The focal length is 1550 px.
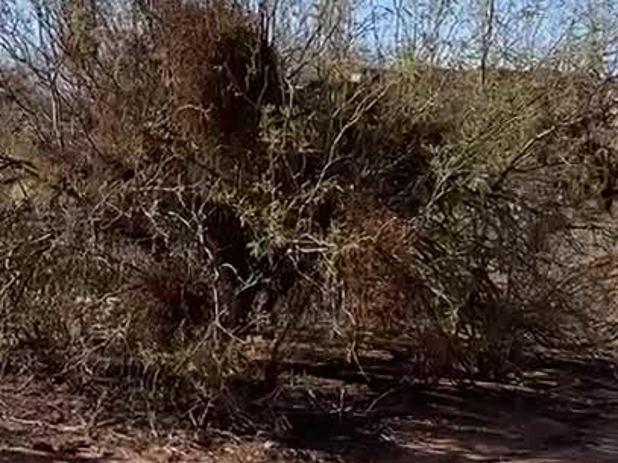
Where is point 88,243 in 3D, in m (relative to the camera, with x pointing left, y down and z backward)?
(1.27, 0.07, -8.94)

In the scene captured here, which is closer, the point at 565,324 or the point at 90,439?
the point at 90,439

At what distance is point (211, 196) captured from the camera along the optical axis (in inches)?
351

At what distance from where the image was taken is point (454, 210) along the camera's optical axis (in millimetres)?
9361

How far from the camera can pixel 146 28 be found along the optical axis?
30.2 ft

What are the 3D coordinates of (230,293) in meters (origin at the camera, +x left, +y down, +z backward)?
(0.46, 0.36, -9.01)

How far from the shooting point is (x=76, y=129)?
30.6ft

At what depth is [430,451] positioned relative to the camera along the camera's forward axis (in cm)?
879

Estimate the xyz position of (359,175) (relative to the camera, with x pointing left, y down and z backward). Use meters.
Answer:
(-0.30, -0.33, -9.17)

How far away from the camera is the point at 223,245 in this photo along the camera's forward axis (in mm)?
9186

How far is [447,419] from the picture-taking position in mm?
9598

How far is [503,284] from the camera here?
981cm

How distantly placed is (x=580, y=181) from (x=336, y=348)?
2.22 meters

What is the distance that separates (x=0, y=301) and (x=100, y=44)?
64.6 inches

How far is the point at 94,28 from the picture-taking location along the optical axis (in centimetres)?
925

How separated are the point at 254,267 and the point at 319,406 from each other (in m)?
0.94

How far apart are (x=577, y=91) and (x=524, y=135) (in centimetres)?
94

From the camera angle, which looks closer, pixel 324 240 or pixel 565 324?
pixel 324 240

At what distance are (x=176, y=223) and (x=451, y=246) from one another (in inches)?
65.2

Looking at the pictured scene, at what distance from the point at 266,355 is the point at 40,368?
1352 mm

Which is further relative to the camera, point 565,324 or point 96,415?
point 565,324
